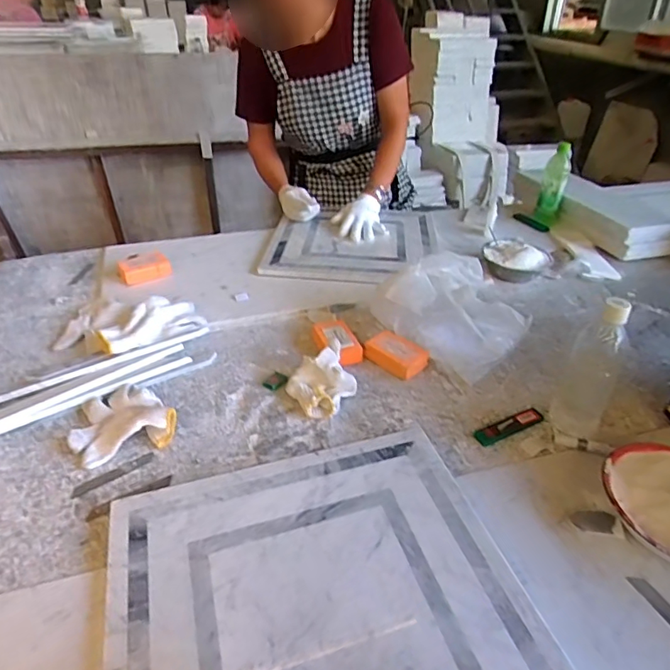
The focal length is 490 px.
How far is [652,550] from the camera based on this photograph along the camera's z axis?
1.672ft

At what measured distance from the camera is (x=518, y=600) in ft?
1.569

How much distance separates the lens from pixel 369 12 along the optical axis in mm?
1115

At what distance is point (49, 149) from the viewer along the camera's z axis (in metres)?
1.693

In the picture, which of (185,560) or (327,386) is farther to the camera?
(327,386)

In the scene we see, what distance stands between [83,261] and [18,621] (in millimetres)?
799

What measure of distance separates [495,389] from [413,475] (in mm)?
241

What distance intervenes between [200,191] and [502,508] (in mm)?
1752

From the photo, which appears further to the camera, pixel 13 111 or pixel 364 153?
pixel 13 111

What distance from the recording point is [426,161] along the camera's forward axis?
2.196 m

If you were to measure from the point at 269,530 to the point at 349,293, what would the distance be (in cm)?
51.8

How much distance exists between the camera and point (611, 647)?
0.454 metres

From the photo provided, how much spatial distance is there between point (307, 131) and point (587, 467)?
1014mm

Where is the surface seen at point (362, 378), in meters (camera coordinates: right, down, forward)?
(0.044, 0.069, 0.774)

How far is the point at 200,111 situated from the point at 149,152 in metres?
0.252

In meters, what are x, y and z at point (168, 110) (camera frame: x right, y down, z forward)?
(-0.576, -0.778, 1.688)

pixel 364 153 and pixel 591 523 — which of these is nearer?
pixel 591 523

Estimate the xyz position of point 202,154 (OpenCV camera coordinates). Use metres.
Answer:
(-0.486, -0.662, 1.790)

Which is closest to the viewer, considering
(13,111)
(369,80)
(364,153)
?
(369,80)

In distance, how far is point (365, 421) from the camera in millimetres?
707

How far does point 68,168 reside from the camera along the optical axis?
5.666 ft

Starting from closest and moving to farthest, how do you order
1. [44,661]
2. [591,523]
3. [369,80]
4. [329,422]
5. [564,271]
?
[44,661] < [591,523] < [329,422] < [564,271] < [369,80]

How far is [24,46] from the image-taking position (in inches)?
62.69
